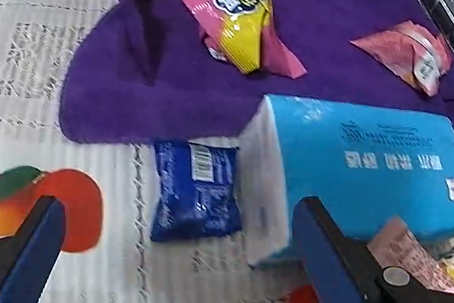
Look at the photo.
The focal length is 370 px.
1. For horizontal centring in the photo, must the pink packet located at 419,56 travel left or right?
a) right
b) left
b) left
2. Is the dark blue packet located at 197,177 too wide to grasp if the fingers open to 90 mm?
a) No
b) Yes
a) No
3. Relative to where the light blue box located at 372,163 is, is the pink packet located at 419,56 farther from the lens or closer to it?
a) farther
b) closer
a) farther
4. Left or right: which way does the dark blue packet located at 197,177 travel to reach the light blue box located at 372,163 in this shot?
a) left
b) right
b) right
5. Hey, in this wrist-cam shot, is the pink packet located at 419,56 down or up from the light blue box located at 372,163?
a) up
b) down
a) up
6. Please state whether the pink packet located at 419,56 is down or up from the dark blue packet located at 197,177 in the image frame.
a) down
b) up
b) up
